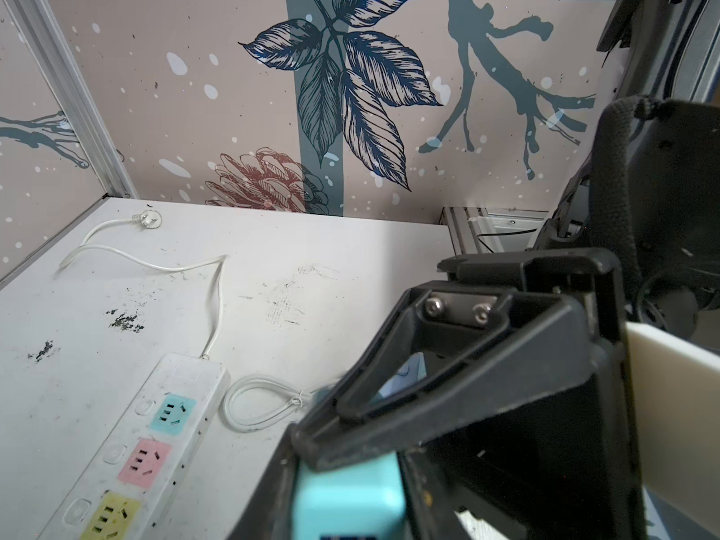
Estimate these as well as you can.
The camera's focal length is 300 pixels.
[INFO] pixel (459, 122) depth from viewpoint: 0.534 metres
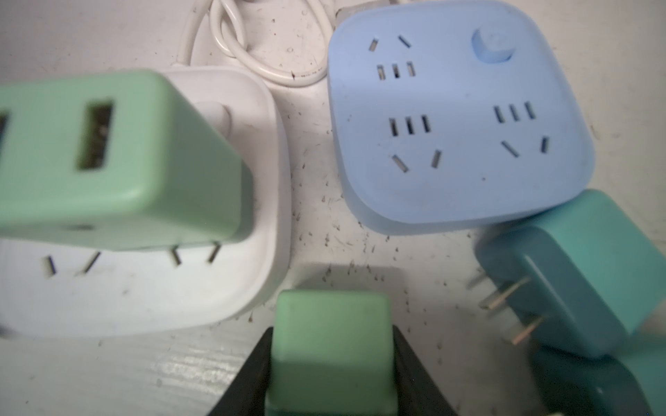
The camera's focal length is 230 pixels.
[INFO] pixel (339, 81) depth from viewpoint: 0.097 metres
